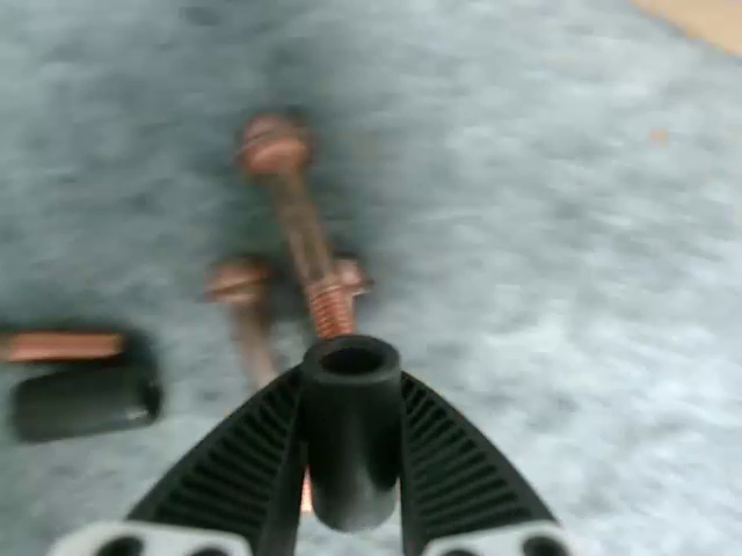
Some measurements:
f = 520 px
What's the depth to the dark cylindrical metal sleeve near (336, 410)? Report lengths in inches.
roughly 4.0 inches
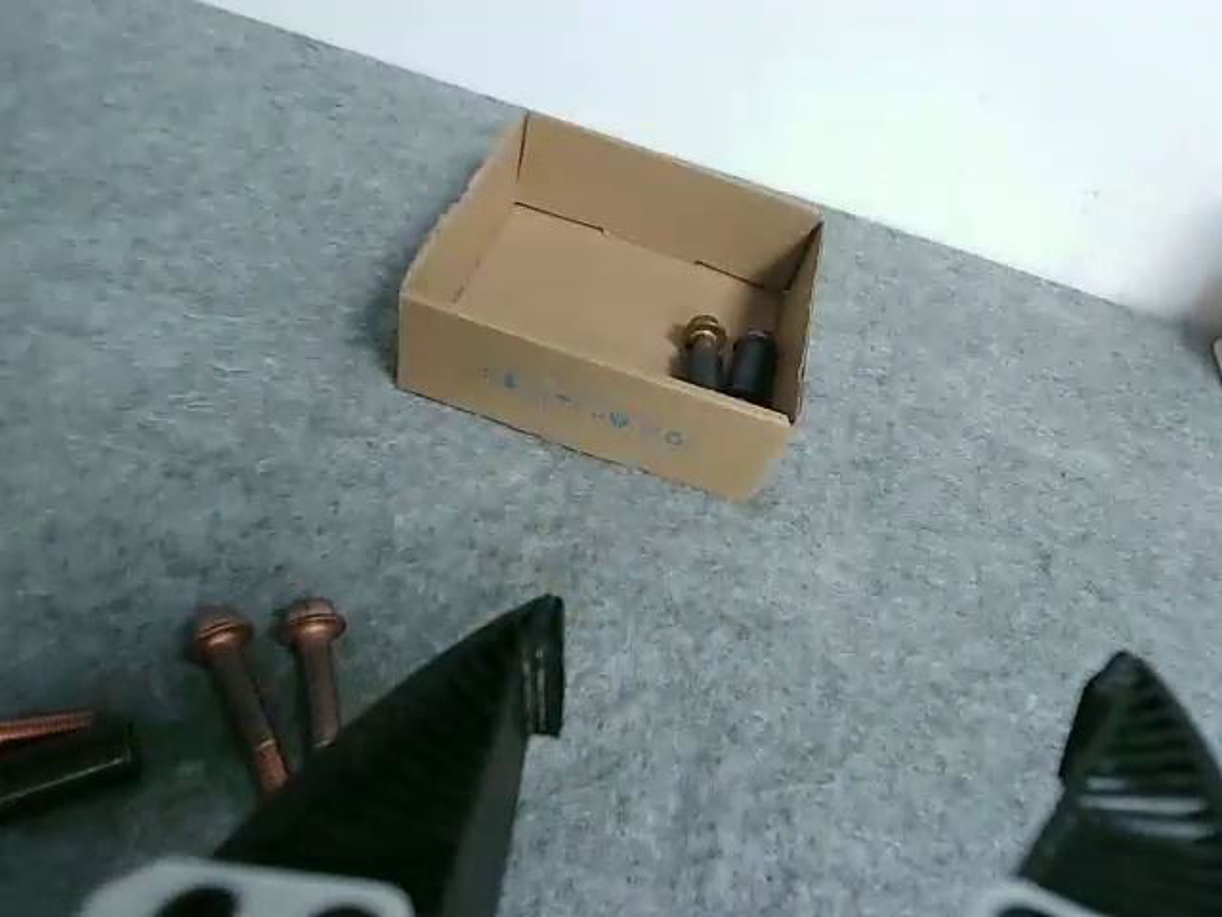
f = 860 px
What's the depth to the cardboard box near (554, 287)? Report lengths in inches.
roughly 15.2 inches
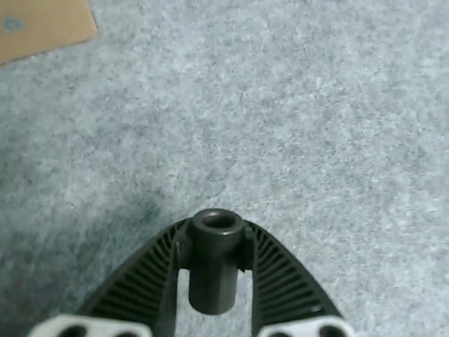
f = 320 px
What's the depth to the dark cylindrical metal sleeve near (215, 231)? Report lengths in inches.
roughly 4.3 inches
